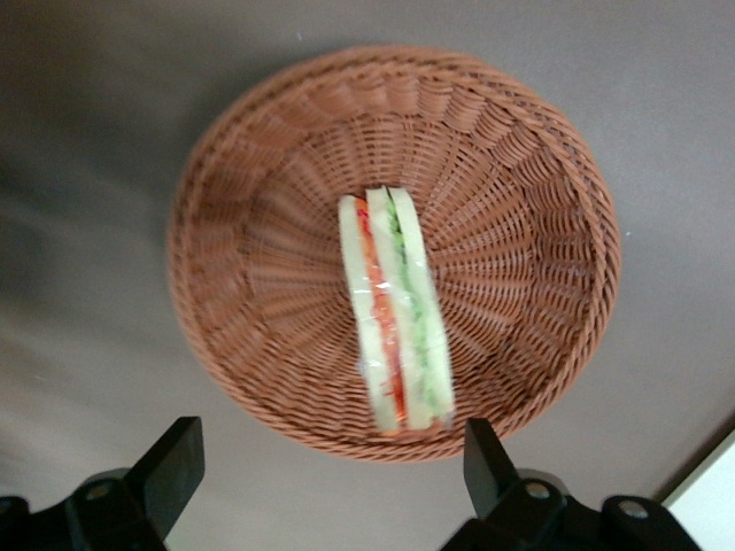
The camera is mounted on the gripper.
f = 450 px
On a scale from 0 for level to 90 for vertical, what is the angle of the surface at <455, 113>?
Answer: 59°
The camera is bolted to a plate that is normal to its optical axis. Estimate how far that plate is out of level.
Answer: 23°
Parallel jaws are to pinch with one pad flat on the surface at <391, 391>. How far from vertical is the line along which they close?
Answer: 27°
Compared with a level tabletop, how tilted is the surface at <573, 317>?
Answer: 65°
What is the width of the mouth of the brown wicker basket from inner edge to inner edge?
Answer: 27.0 centimetres
